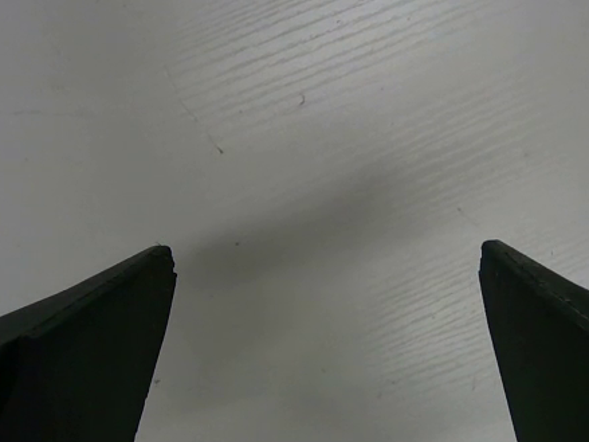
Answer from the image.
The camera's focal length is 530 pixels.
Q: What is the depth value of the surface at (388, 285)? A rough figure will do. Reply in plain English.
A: The range from the camera to the surface at (388, 285) is 214 mm.
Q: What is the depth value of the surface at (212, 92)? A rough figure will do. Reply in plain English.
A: The range from the camera to the surface at (212, 92) is 206 mm.
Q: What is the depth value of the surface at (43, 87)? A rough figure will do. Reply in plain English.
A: The range from the camera to the surface at (43, 87) is 210 mm.
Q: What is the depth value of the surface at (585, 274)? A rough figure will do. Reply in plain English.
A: The range from the camera to the surface at (585, 274) is 207 mm.
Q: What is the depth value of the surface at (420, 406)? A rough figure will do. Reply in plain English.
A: The range from the camera to the surface at (420, 406) is 222 mm.
